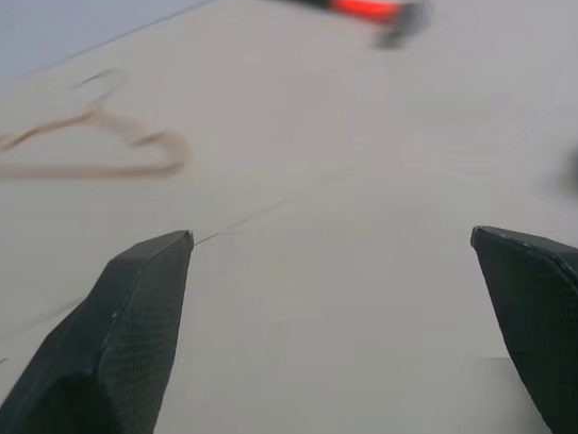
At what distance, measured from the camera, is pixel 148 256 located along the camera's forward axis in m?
0.08

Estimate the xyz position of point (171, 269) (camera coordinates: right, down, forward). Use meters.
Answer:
(-0.024, 0.011, 0.086)

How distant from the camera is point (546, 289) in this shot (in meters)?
0.07

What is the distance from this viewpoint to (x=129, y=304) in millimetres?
65

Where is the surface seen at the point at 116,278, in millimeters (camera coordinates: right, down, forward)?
(-29, 10, 70)

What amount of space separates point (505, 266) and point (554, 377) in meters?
0.02

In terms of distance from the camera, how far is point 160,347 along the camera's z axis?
3.03 inches

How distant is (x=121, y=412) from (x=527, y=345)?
0.07 metres

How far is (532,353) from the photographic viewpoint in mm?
78

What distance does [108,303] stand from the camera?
0.06 m

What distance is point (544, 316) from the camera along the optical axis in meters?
0.07

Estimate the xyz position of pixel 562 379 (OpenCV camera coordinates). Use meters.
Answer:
(0.046, 0.027, 0.070)

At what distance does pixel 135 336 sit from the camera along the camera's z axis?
2.60 inches

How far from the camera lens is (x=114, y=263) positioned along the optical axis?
2.93 inches
